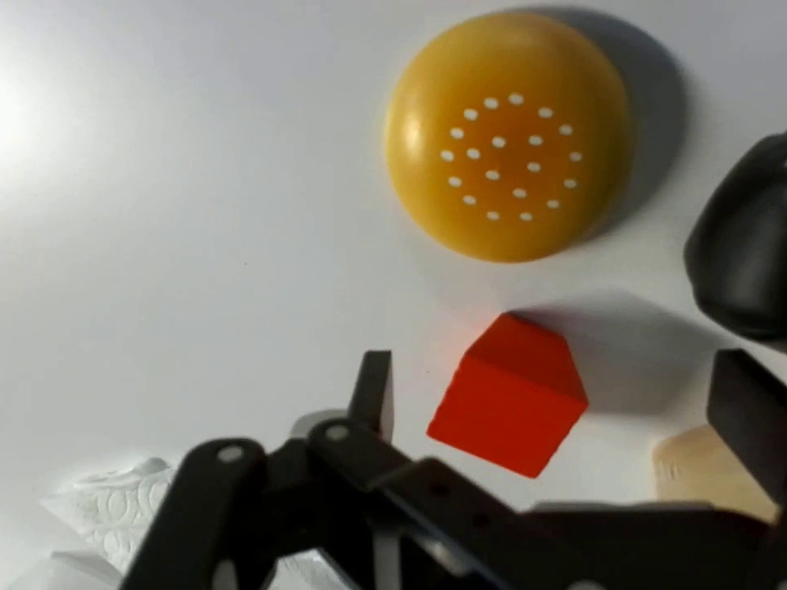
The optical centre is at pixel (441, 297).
xyz of the yellow dome relative to the camera, in centimeters, axes x forward, y right, z up.
(15.5, 1.7, 4.6)
